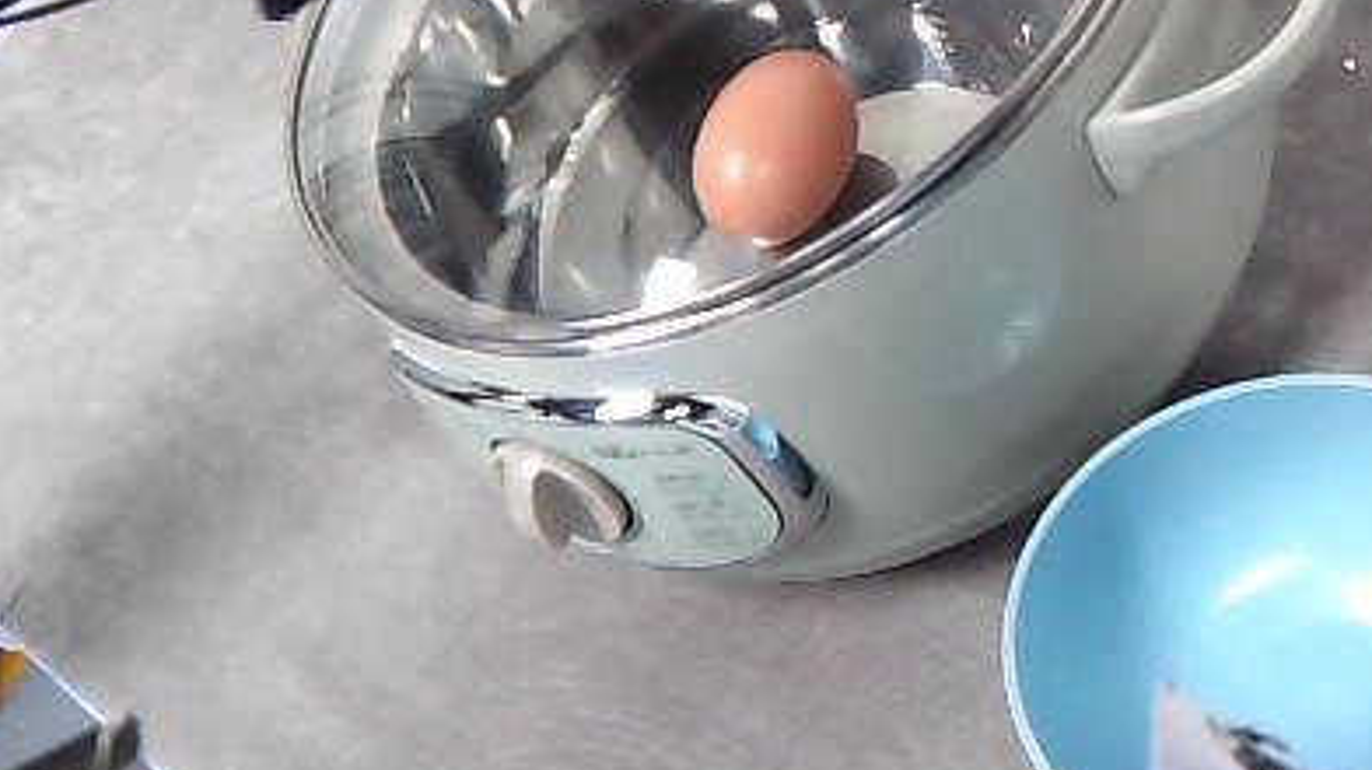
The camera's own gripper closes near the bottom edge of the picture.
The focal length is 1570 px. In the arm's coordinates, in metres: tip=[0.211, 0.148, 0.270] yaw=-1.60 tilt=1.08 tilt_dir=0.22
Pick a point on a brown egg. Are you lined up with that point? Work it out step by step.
Brown egg: pixel (778, 145)
Spot straight below the gripper: below the picture
Offset right in the picture: about -0.040 m
Offset up in the picture: about 0.263 m
Picture right, in the arm's axes = (cos(yaw), sin(yaw)) = (cos(-1.60), sin(-1.60)) = (-0.029, -1.000)
Picture up, in the arm's axes = (-sin(yaw), cos(yaw)) = (1.000, -0.029)
Move = offset right * picture right + offset up * picture up = -0.040 * (-0.029, -1.000) + 0.263 * (1.000, -0.029) = (0.264, 0.032) m
New position = tip + move = (0.211, 0.148) + (0.264, 0.032) = (0.475, 0.180) m
Distance to move = sqrt(0.264^2 + 0.032^2) = 0.266 m
Lined up (within 0.02 m)? 0.266 >= 0.02, so no
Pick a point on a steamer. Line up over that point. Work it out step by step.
Steamer: pixel (922, 316)
Spot straight below the gripper: below the picture
Offset right in the picture: about -0.002 m
Offset up in the picture: about 0.169 m
Picture right, in the arm's axes = (cos(yaw), sin(yaw)) = (cos(-1.60), sin(-1.60)) = (-0.029, -1.000)
Picture up, in the arm's axes = (-sin(yaw), cos(yaw)) = (1.000, -0.029)
Move = offset right * picture right + offset up * picture up = -0.002 * (-0.029, -1.000) + 0.169 * (1.000, -0.029) = (0.169, -0.003) m
New position = tip + move = (0.211, 0.148) + (0.169, -0.003) = (0.380, 0.145) m
Distance to move = sqrt(0.169^2 + (-0.003)^2) = 0.169 m
Lined up already (within 0.02 m)? 0.169 >= 0.02, so no
